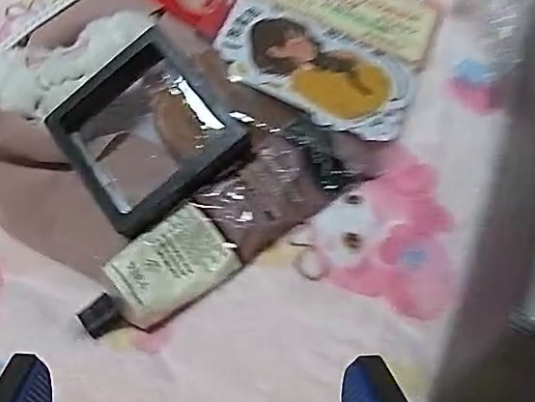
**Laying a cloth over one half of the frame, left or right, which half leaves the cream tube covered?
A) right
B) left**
B

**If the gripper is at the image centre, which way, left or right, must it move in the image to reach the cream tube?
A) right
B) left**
B

